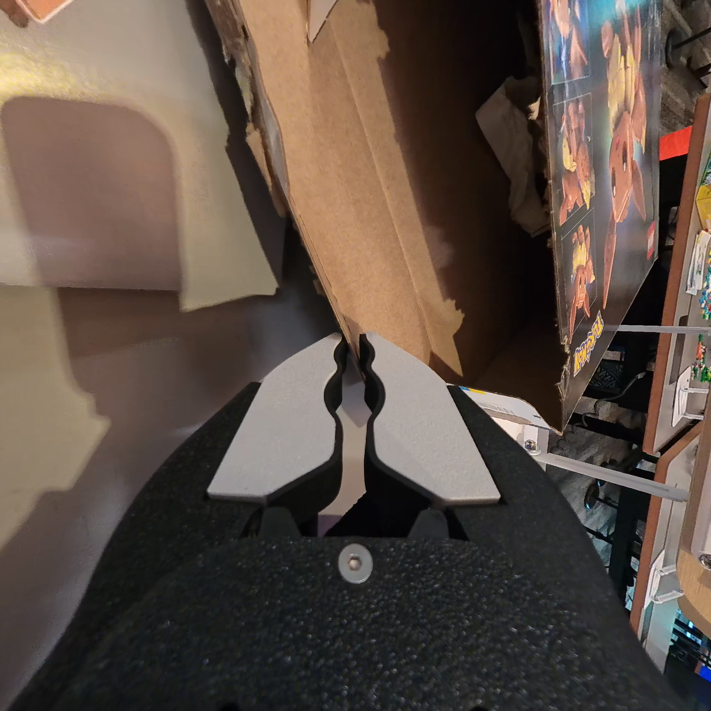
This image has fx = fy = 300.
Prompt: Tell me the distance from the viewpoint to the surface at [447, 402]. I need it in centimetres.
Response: 8.9 cm

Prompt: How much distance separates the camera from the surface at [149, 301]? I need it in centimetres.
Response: 15.3 cm

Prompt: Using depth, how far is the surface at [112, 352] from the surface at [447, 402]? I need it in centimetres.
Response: 16.1 cm

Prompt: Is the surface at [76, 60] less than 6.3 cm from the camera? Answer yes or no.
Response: no

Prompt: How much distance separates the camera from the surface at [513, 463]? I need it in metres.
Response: 0.072 m

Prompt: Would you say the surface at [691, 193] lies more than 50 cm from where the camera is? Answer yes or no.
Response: yes

